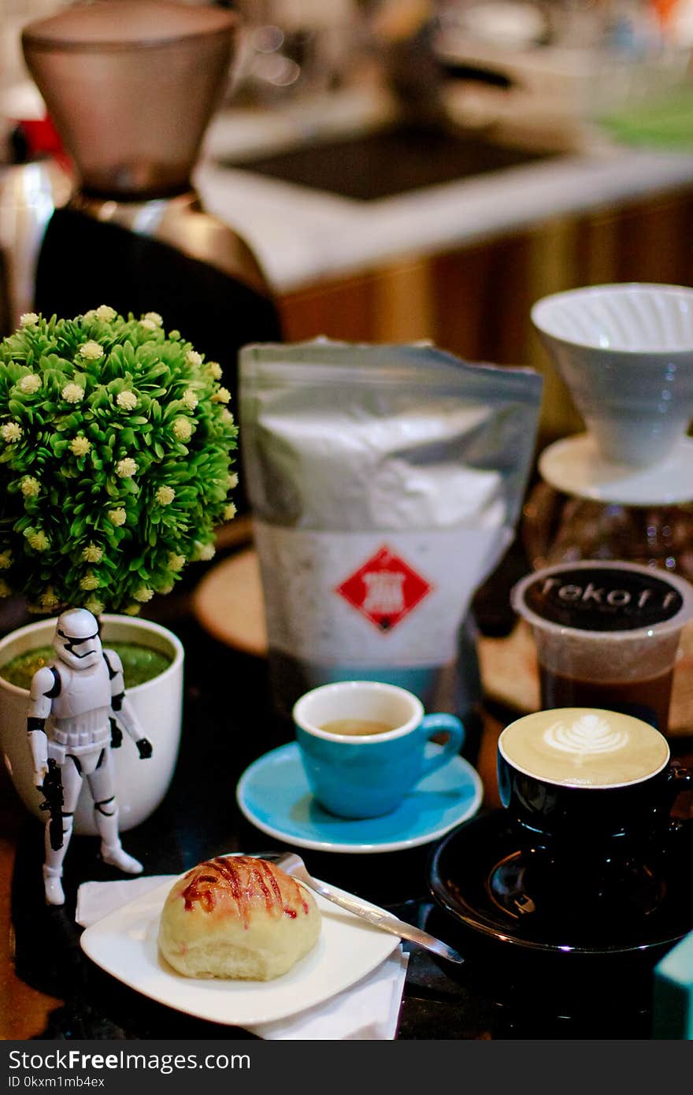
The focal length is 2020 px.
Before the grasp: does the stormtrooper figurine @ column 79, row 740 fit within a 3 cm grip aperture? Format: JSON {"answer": false}
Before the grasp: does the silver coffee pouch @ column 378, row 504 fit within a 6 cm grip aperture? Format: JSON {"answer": false}
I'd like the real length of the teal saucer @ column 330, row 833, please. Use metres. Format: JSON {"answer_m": 0.125}
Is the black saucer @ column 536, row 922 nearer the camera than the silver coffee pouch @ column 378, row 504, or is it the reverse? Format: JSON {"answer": "black saucer"}
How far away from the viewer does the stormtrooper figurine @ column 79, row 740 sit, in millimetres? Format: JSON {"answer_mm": 983}
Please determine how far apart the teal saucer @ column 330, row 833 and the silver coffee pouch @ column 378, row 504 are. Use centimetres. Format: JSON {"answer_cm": 20.0}
